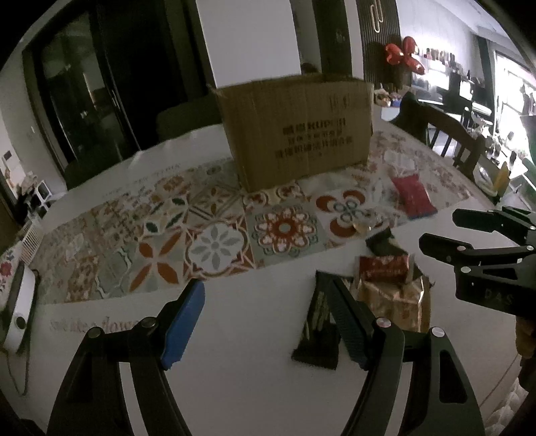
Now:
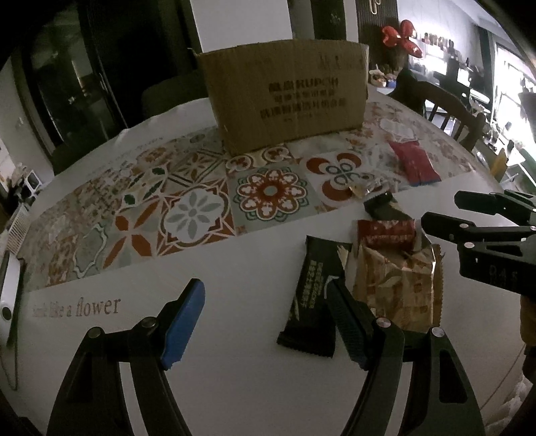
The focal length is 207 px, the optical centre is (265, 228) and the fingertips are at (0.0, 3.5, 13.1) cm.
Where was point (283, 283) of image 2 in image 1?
[296, 311]
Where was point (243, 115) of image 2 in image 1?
[259, 156]
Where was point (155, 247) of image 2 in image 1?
[182, 275]
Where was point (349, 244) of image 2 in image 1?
[351, 277]
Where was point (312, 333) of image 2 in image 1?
[319, 349]
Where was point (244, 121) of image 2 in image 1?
[260, 162]
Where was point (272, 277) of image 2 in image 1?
[286, 305]
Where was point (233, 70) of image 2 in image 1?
[251, 113]
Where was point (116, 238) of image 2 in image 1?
[141, 264]
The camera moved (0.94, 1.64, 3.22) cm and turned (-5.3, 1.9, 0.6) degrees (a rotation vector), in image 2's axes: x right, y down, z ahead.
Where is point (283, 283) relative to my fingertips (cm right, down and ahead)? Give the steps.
In image 1: (296, 311)
Lens distortion: small
Corrected for the turn = (296, 311) rotated by (5.3, -1.9, -0.6) degrees = (289, 289)
Shift in x = 289 − 283 = 6 px, too small to triangulate
Depth by eye ≈ 15.6 cm
Right of the camera ≈ 1.4 cm
Down from the camera ≈ 4.3 cm
From the fingertips = (right, down, depth) − fingertips = (1.4, 4.3, 15.6) − (0.0, 3.5, 13.1) = (1.4, 0.8, 2.5) cm
Is that point where the fingertips would close? no
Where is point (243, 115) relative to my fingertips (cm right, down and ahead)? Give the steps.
In image 1: (259, 156)
Lens distortion: too large to triangulate
Depth by eye ≈ 22.7 cm
Right of the camera ≈ -2.8 cm
Down from the camera ≈ -13.9 cm
From the fingertips = (right, down, depth) − fingertips = (-2.8, -13.9, 22.7) − (0.0, 3.5, 13.1) = (-2.8, -17.4, 9.6) cm
Is that point where the fingertips would close? no
